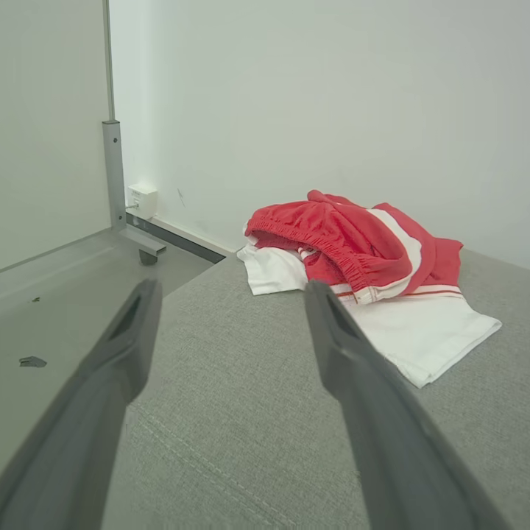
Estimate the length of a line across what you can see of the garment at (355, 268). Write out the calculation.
Real size ≈ 27.1 cm
Edges: (256, 212), (483, 340)
Size in pixels = √((483 − 256)² + (340 − 212)²) = 261 px
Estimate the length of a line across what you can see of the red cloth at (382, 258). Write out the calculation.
Real size ≈ 22.4 cm
Edges: (276, 204), (451, 294)
Size in pixels = √((451 − 276)² + (294 − 204)²) = 197 px
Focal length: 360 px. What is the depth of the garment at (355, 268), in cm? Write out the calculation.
Distance = focal length × real size / size in pixels = 360 × 27.1 / 261 = 37.4 cm
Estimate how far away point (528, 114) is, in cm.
55.2
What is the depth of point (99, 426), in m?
0.07
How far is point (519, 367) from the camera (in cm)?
29.6
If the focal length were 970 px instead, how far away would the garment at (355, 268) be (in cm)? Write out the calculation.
Distance = focal length × real size / size in pixels = 970 × 27.1 / 261 = 100.7 cm
